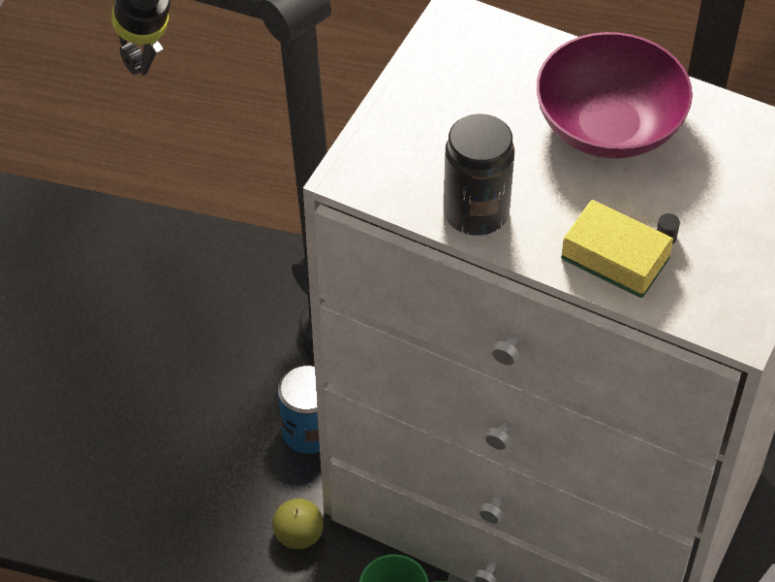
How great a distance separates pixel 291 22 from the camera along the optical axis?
2016 mm

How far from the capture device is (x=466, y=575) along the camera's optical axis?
2.29m

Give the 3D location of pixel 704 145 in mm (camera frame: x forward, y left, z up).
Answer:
(1862, -325, 148)

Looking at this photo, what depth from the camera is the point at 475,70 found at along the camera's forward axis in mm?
1924

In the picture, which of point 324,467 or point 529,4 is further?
point 529,4

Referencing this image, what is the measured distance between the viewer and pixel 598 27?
3.88 meters

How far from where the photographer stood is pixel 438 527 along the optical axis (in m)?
2.23

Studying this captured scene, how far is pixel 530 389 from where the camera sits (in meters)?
1.90

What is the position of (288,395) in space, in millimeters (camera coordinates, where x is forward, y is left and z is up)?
(2349, 128, -134)

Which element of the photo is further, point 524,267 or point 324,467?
point 324,467

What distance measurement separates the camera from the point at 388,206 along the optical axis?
1817 millimetres

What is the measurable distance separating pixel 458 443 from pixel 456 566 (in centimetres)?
28.7

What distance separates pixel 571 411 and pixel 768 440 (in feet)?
1.60

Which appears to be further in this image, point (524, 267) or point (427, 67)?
point (427, 67)

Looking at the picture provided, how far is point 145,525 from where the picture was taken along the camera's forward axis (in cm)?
236.3

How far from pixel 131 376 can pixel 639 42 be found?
94.7cm

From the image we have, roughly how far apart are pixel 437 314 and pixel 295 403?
51.8cm
